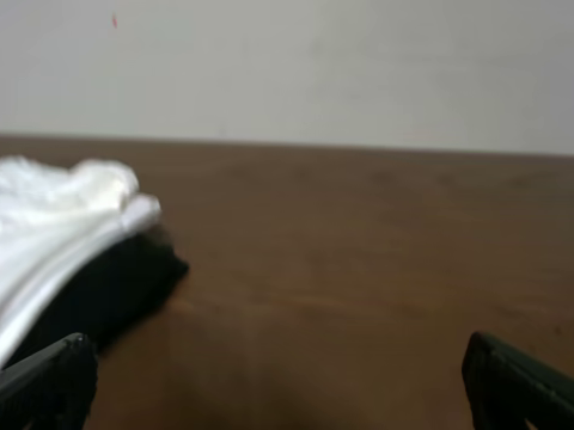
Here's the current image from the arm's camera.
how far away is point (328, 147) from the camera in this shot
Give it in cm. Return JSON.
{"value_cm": 62.4}
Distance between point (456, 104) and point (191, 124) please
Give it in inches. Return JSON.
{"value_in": 16.0}
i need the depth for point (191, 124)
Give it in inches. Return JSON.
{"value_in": 23.4}
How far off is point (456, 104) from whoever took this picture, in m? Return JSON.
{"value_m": 0.603}
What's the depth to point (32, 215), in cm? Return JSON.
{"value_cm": 27.1}
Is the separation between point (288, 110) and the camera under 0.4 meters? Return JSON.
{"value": false}
